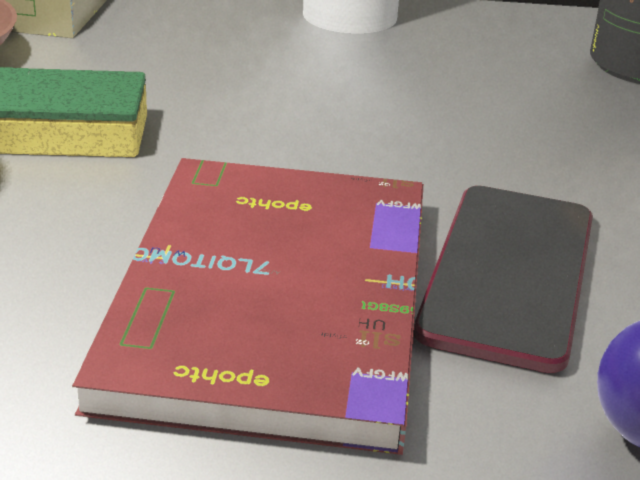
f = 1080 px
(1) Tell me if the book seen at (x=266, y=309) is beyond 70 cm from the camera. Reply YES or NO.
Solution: NO
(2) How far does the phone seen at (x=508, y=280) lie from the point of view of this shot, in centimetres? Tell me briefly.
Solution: Roughly 53.9 cm from the viewpoint.
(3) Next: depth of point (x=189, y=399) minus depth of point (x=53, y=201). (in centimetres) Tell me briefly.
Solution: Close to -15.7 cm.
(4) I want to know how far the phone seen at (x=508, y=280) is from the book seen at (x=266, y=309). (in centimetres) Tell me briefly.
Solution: The distance is about 12.7 cm.
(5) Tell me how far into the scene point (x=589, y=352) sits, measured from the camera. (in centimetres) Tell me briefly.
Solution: That's 50.6 cm.
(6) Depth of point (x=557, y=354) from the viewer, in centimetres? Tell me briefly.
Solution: 49.0 cm, roughly.
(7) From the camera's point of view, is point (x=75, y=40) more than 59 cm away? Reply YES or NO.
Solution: YES
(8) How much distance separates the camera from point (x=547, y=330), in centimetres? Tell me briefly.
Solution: Maybe 50.5 cm.
